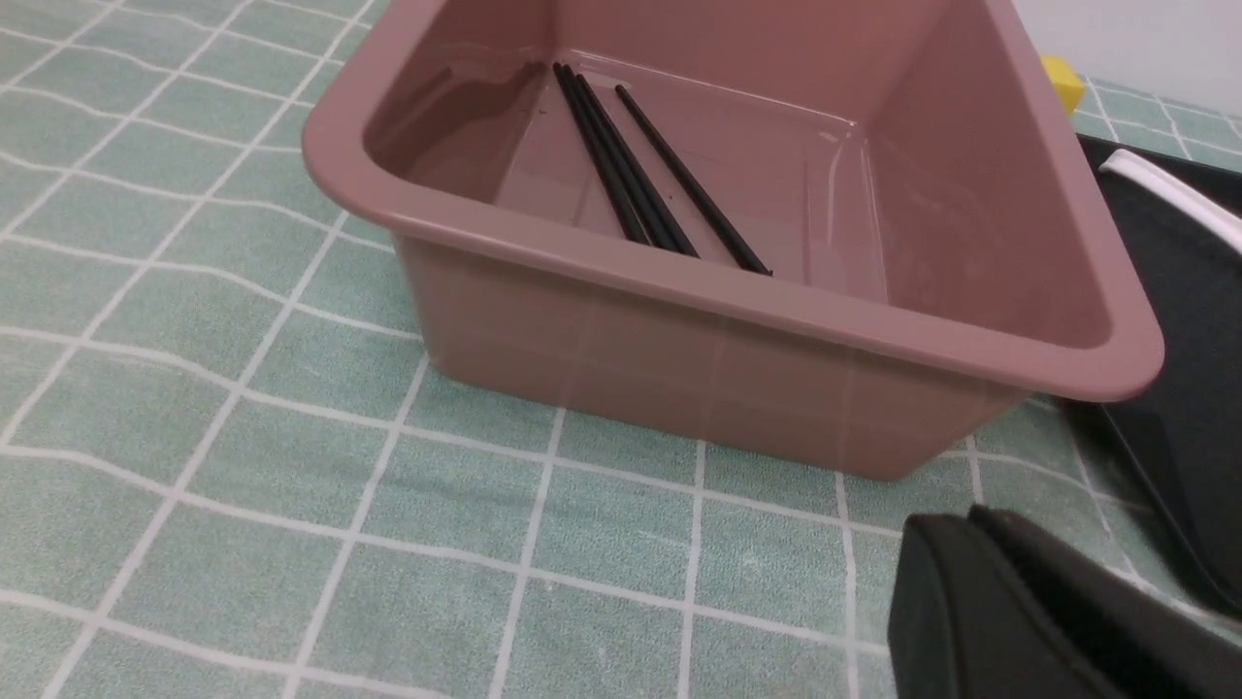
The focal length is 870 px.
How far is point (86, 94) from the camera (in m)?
0.348
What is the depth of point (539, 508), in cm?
25.9
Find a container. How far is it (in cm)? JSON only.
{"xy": [860, 117], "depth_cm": 46.0}
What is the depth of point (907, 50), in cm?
43.1
